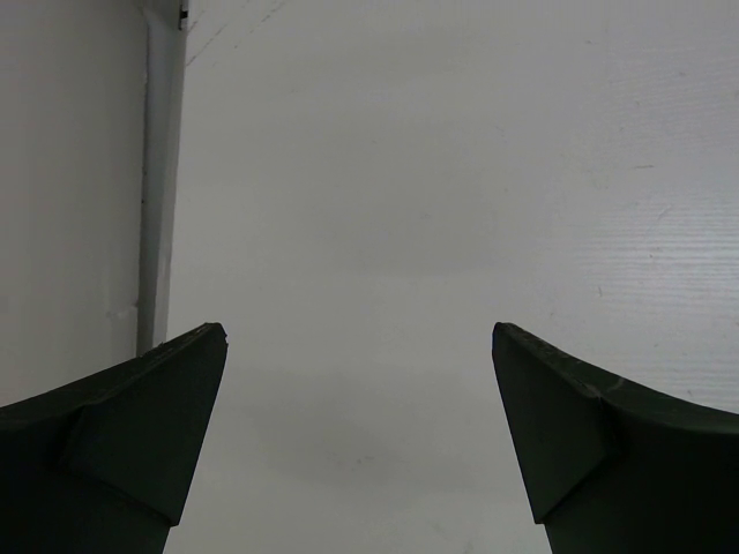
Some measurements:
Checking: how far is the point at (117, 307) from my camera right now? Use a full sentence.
Along the camera's viewing axis, the point at (117, 307) is 47.6 cm out.
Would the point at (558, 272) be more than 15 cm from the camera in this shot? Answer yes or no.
yes
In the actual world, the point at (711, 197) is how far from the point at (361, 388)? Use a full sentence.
The point at (711, 197) and the point at (361, 388) are 26.9 cm apart.
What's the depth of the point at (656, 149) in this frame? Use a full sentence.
The z-distance from the camera to the point at (656, 149) is 29.5 cm.
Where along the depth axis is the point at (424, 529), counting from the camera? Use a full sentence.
Looking through the camera, the point at (424, 529) is about 32.4 cm away.
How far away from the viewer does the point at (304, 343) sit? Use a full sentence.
Judging by eye, the point at (304, 343) is 37.1 cm from the camera.
